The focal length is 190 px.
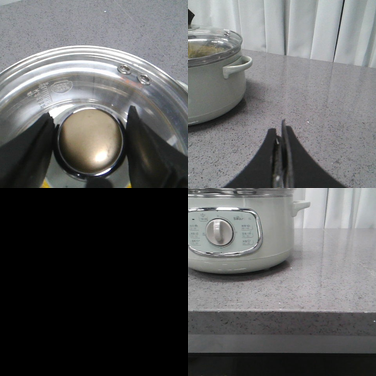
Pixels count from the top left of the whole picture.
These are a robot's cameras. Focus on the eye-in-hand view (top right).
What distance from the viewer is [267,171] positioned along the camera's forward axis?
0.072 m

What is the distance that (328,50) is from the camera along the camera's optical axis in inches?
29.47

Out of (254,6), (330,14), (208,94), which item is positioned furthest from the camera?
(254,6)

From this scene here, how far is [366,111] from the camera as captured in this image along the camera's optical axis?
469 mm

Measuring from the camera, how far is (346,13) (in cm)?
66.6

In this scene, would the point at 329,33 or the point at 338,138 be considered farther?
the point at 329,33

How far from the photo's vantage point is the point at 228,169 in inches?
12.16

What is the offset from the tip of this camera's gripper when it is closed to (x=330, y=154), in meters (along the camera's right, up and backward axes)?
(0.085, -0.077, -0.228)

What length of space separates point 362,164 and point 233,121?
25.8 cm

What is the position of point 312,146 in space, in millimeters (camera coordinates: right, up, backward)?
(56, -96, -360)

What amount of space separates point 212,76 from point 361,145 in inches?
11.99

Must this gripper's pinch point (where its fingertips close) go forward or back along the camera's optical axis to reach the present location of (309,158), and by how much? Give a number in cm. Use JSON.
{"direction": "back", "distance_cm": 3.6}

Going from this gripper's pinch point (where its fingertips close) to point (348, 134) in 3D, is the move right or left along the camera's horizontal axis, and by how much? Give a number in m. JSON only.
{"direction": "right", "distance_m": 0.132}

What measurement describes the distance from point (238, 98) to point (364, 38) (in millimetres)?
511

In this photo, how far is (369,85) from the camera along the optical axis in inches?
23.42

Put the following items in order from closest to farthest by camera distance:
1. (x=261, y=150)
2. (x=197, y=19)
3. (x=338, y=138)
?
(x=261, y=150)
(x=338, y=138)
(x=197, y=19)

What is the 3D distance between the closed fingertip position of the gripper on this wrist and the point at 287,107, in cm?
35.3

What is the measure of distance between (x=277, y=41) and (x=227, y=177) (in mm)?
617

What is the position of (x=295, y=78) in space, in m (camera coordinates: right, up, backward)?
(0.042, 0.048, -0.615)

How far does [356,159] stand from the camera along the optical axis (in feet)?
1.109

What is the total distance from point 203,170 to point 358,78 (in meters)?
0.526

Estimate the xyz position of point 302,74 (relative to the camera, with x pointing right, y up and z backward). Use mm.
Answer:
(68, 65, -647)

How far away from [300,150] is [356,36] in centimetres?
70.4

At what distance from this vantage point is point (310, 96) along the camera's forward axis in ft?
1.701

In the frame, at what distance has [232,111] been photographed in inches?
17.48

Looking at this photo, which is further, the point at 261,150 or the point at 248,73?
the point at 248,73

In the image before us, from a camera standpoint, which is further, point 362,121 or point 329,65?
point 329,65
